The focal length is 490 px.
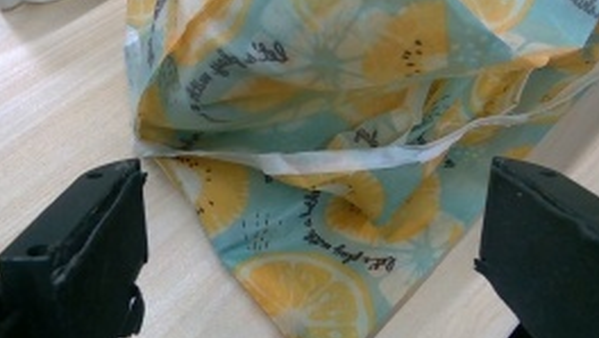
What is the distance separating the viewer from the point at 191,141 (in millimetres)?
188

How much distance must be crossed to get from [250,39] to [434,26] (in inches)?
1.79

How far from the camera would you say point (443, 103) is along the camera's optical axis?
0.195 meters

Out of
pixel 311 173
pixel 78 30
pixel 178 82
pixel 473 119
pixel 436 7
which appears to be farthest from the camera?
pixel 78 30

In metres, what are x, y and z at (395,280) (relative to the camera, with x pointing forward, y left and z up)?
(0.177, -0.034, -0.039)

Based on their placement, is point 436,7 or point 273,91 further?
point 273,91

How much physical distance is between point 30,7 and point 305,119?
0.167 meters

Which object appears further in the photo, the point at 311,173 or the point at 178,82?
the point at 311,173

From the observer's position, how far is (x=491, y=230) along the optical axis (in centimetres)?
10.0

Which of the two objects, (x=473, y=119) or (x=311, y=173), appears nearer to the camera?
(x=311, y=173)

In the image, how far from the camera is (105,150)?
20.3 centimetres

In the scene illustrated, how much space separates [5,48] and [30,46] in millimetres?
12

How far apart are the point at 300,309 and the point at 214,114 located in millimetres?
72

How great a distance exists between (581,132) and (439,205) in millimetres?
80

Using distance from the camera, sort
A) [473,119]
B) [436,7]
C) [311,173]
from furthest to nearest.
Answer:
1. [473,119]
2. [311,173]
3. [436,7]

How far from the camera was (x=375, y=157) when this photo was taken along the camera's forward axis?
17.1cm

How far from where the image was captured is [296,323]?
16.7cm

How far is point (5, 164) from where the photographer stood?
198 millimetres

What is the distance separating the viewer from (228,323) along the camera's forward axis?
0.172 metres

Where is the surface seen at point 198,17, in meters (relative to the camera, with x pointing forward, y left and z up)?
(0.131, 0.027, 0.041)

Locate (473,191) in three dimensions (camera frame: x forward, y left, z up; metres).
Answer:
(0.196, -0.068, -0.009)

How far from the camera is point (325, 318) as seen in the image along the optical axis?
16.8 centimetres
